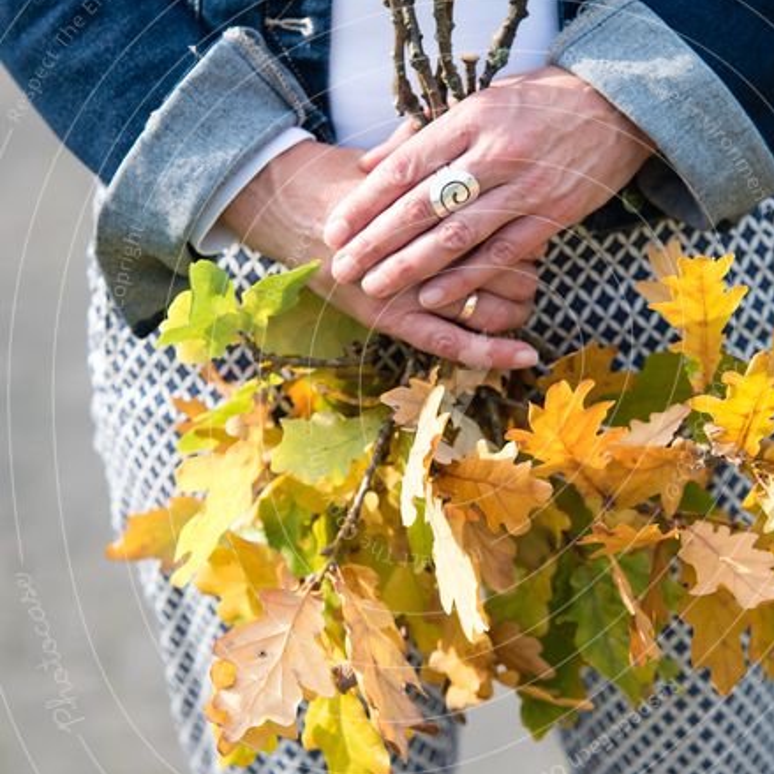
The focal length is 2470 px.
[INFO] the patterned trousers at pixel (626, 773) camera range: 134 cm
